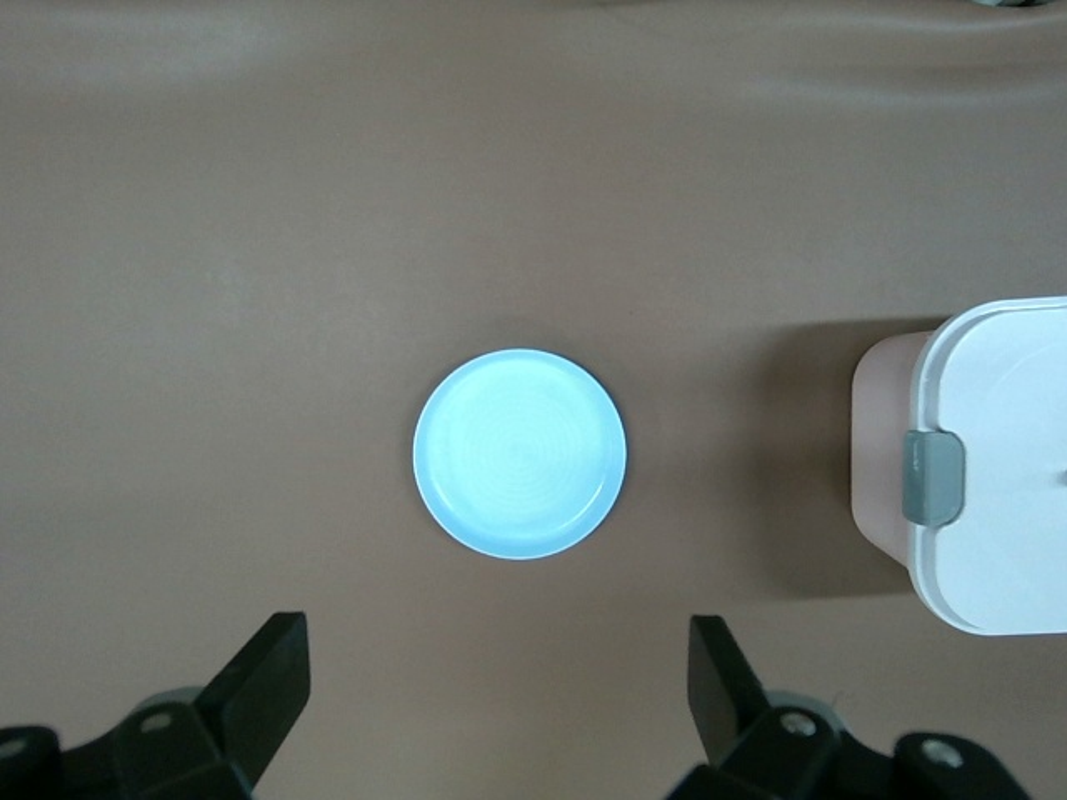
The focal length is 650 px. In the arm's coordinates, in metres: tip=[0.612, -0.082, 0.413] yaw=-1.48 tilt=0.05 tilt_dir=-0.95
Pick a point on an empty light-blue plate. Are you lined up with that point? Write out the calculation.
Empty light-blue plate: at (519, 452)
Where the gripper would land: (507, 448)
Error right in the image ≈ 0.011 m
Error up in the image ≈ -0.004 m
Image right, in the arm's axes = (cos(yaw), sin(yaw)) = (cos(-1.48), sin(-1.48)) = (0.091, -0.996)
Image up, in the arm's axes = (-sin(yaw), cos(yaw)) = (0.996, 0.091)
Move = error right · image right + error up · image up = 0.011 · (0.091, -0.996) + (-0.004) · (0.996, 0.091) = (-0.003, -0.011) m
New position = tip + move = (0.612, -0.082) + (-0.003, -0.011) = (0.609, -0.093) m
Distance to move = √((-0.003)² + (-0.011)²) = 0.011 m
Lined up (within 0.02 m)? 0.011 < 0.02, so yes
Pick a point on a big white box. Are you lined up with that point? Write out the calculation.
Big white box: at (1001, 467)
Where the gripper would land: (507, 448)
Error right in the image ≈ 0.339 m
Error up in the image ≈ -0.003 m
Image right, in the arm's axes = (cos(yaw), sin(yaw)) = (cos(-1.48), sin(-1.48)) = (0.091, -0.996)
Image up, in the arm's axes = (-sin(yaw), cos(yaw)) = (0.996, 0.091)
Move = error right · image right + error up · image up = 0.339 · (0.091, -0.996) + (-0.003) · (0.996, 0.091) = (0.028, -0.338) m
New position = tip + move = (0.612, -0.082) + (0.028, -0.338) = (0.640, -0.420) m
Distance to move = √(0.028² + (-0.338)²) = 0.339 m
Lined up (within 0.02 m)? 0.339 ≥ 0.02, so no
